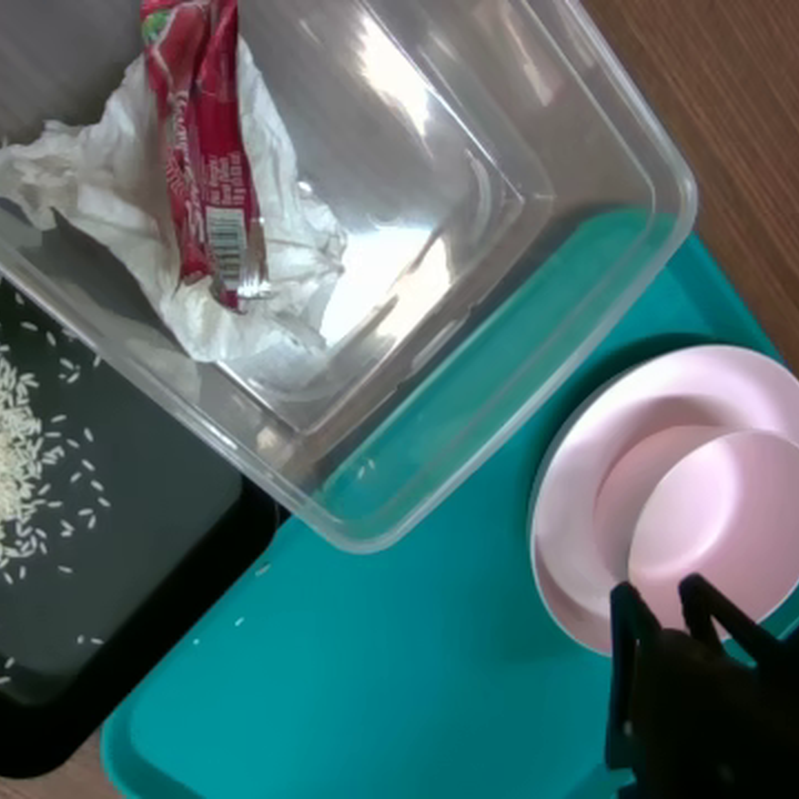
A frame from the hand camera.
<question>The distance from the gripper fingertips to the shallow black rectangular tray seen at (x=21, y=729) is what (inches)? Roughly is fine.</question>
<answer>13</answer>
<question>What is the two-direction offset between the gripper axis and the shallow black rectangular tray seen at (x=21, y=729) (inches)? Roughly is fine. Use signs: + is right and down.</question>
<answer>[-5, 9]</answer>
